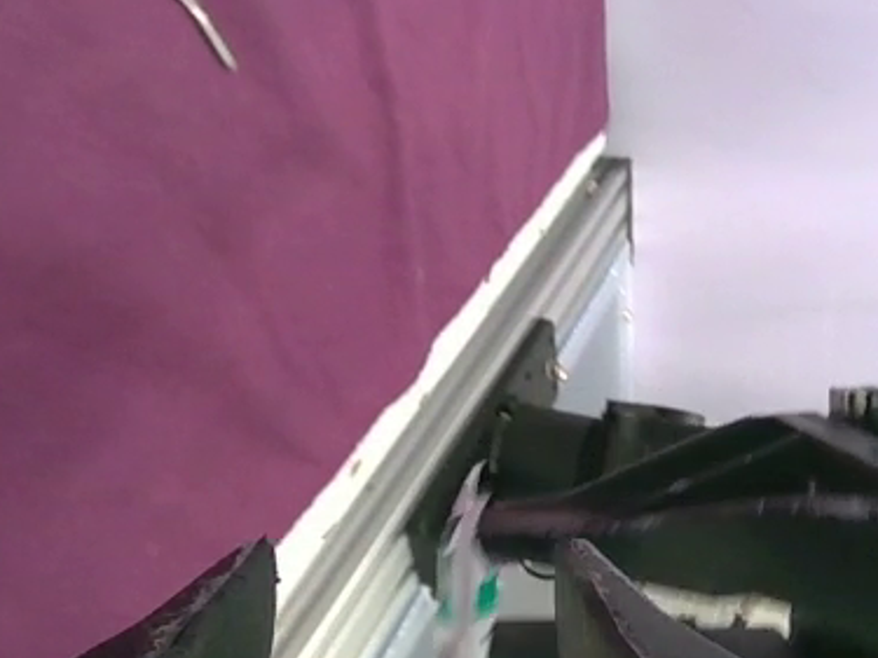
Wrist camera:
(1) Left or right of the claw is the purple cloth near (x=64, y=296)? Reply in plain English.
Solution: That's left.
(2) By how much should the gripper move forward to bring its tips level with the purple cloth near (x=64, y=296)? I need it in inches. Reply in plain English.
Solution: It's 4.3 in.
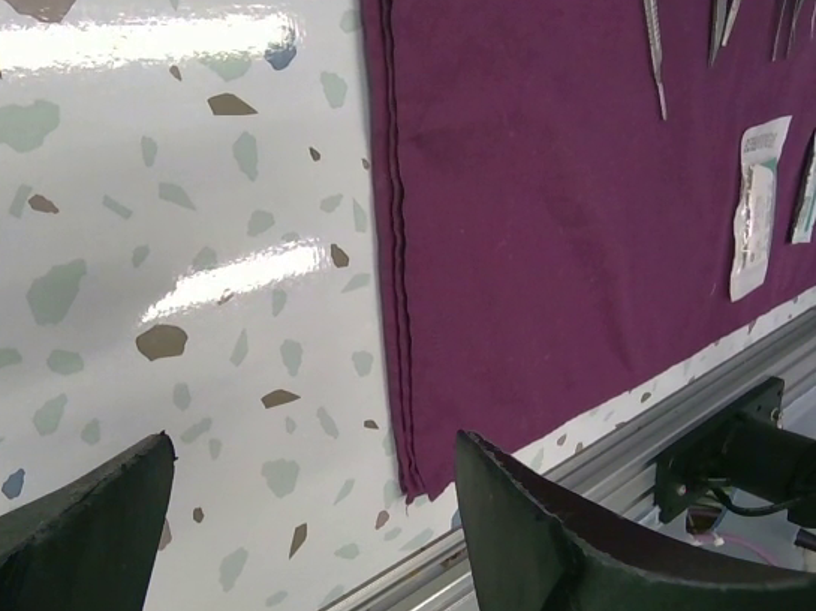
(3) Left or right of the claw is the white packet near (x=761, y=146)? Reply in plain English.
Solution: That's right.
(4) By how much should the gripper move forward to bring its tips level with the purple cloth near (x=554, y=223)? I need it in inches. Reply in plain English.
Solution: It's 7.0 in.
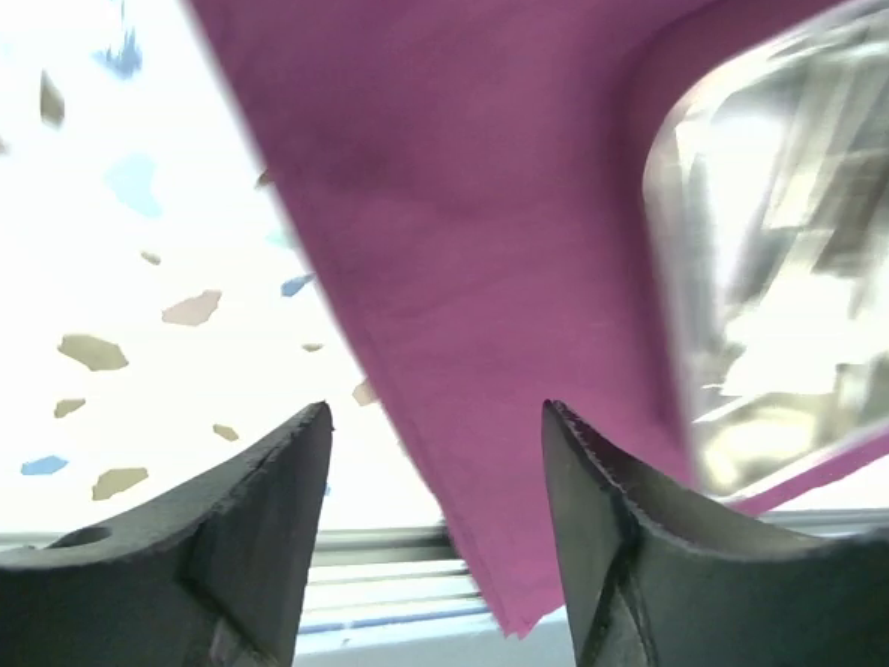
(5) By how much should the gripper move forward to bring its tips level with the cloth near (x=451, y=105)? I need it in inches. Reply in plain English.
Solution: It's 2.9 in.
